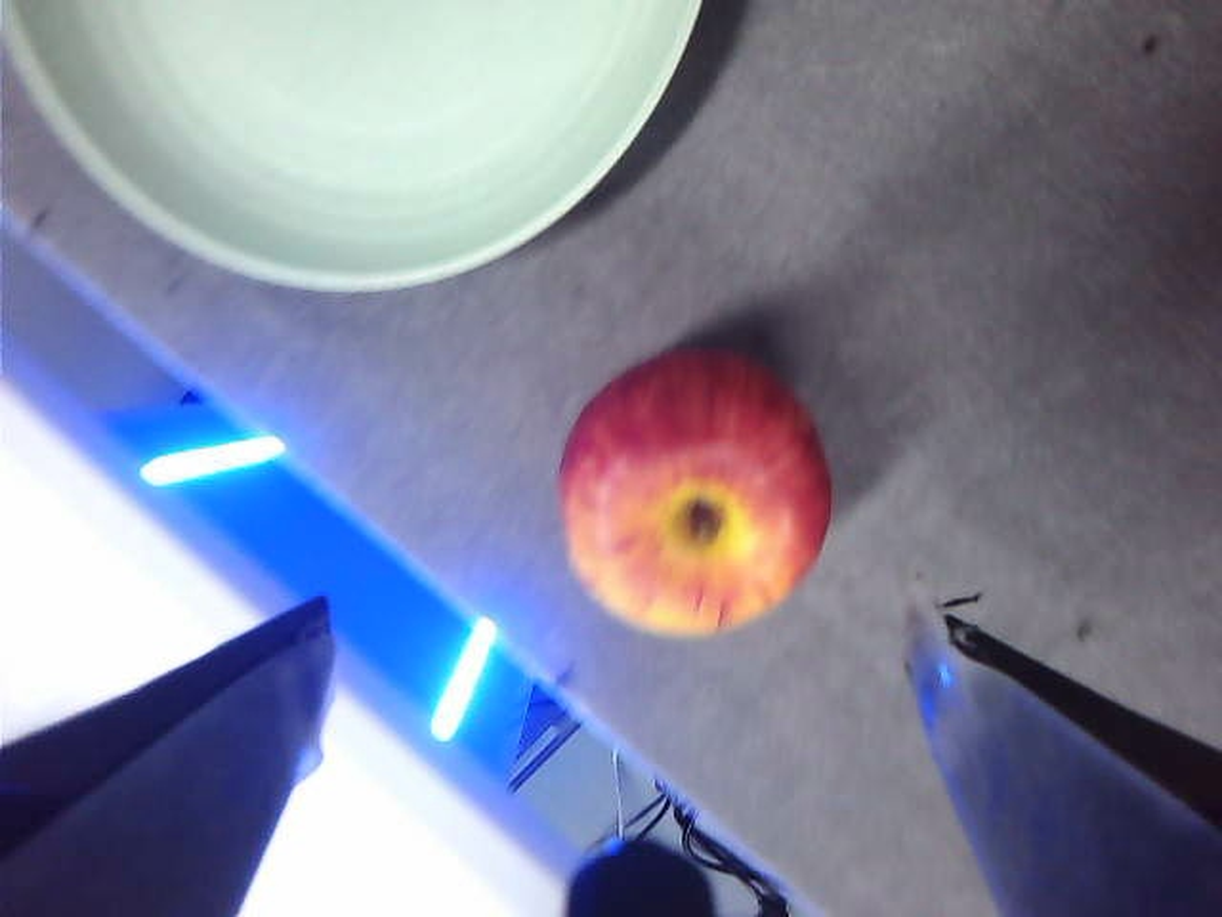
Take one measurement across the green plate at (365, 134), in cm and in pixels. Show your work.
Real size ≈ 16.0 cm
Opposite edges: (65, 146), (629, 146)
Apparent size = 629 - 65 = 564 px
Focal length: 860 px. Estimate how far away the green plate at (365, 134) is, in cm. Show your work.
Distance = focal length * real size / apparent size = 860 * 16.0 / 564 = 24.4 cm
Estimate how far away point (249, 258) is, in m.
0.25
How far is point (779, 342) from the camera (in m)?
0.26
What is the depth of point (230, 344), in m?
0.28
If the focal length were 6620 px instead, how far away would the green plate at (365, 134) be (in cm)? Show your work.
Distance = focal length * real size / apparent size = 6620 * 16.0 / 564 = 187.8 cm
